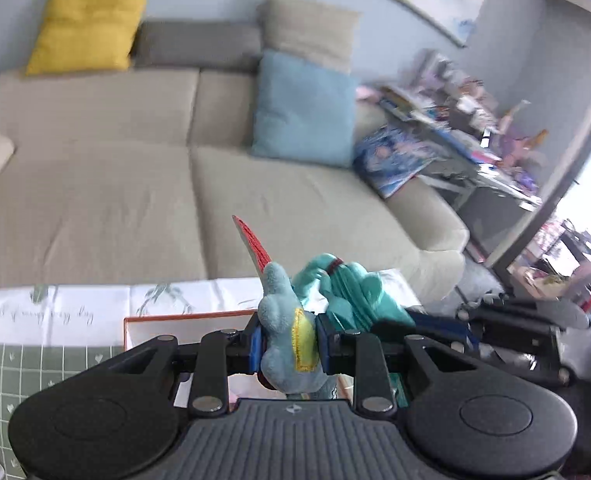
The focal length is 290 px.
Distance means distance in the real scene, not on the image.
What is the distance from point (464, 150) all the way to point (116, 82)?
1374 millimetres

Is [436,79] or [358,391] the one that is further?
[436,79]

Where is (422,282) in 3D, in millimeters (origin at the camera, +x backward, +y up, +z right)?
(-937, -147, 446)

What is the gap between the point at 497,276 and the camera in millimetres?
1887

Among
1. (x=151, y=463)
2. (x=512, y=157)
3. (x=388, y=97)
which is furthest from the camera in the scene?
(x=512, y=157)

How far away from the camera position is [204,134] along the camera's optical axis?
98.5 cm

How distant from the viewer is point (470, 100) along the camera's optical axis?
129.2cm

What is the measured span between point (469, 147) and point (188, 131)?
3.732ft

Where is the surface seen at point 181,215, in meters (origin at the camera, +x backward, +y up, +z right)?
(-0.658, 0.059, -0.273)

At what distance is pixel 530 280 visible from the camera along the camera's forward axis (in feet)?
3.492

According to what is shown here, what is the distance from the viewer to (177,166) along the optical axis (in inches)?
31.72

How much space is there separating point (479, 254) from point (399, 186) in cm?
136.0

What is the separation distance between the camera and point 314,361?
0.372 ft

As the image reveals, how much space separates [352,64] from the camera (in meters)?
1.210

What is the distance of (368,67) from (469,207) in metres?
1.474

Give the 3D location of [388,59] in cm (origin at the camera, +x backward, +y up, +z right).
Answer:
(-123.5, 94.0, 48.1)

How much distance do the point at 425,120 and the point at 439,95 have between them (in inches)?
14.60

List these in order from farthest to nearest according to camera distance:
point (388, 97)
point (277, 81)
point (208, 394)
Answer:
point (388, 97), point (277, 81), point (208, 394)

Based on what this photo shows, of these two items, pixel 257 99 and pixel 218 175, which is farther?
pixel 257 99

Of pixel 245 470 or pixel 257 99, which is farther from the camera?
pixel 257 99

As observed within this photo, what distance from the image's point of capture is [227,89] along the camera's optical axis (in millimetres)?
953

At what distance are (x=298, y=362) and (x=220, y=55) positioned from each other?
3.640 feet

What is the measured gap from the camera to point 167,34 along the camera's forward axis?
780 millimetres
